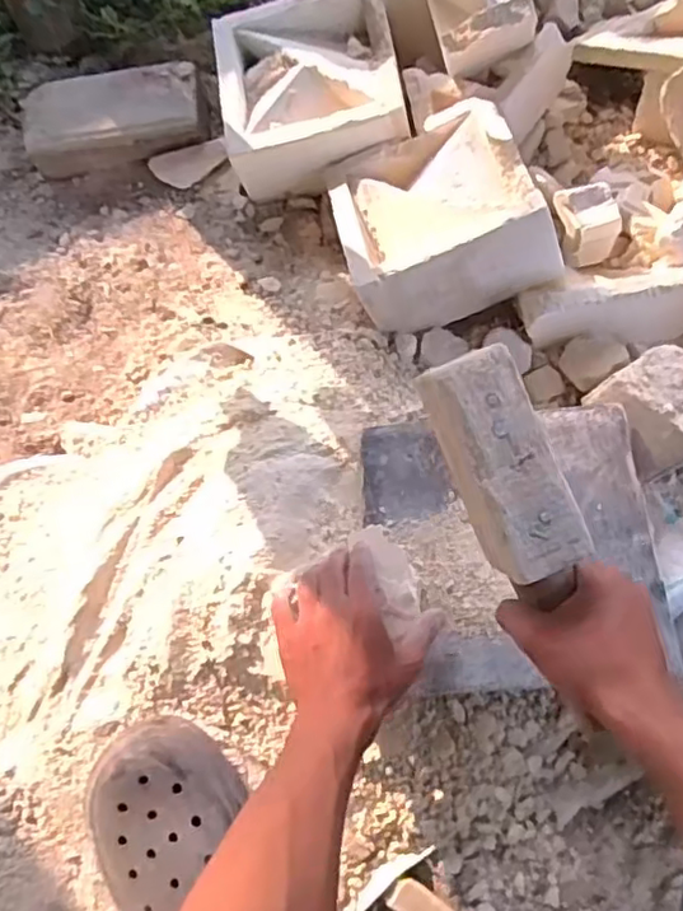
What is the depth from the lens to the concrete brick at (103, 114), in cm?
91.6
